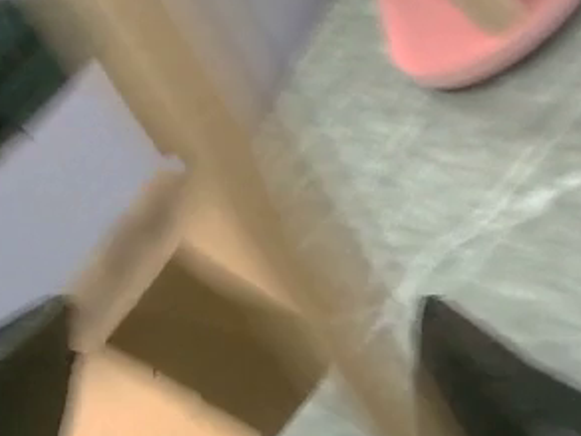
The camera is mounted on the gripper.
Query: How distant is the spot at pixel (40, 172) from the spot at pixel (347, 72) (mm)? Tell me briefly.
Result: ~303 mm
Query: I'd like to know the distance between the spot at pixel (580, 257) and the spot at pixel (219, 427). Give it in mm. Answer in a sentence.
Result: They're about 302 mm apart.
Query: Depth comparison between the spot at pixel (40, 172) and the spot at pixel (219, 427): which is farther? Answer in a sentence.
Result: The spot at pixel (40, 172) is deeper.
